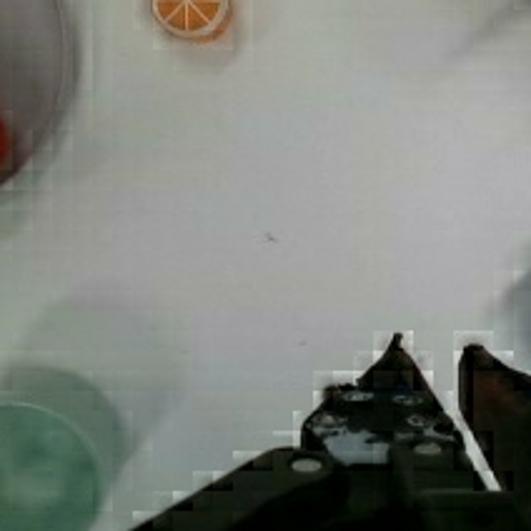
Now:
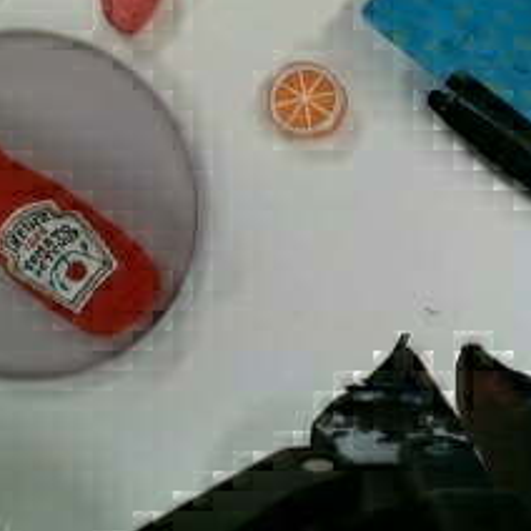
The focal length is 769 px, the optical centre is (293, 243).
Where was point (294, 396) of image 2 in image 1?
hidden
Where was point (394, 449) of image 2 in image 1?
on the gripper
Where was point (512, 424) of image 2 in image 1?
on the gripper
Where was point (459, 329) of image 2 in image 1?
out of view
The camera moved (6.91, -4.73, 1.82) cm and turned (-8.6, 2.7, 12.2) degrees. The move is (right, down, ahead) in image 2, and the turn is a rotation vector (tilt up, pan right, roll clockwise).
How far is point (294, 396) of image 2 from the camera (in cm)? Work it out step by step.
Match in image 1: hidden, so can't triangulate
Depth ≈ 54.5 cm
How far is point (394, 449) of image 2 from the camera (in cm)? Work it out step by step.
Match in image 1: it moves with the camera, so can't triangulate
Depth ≈ 11.3 cm
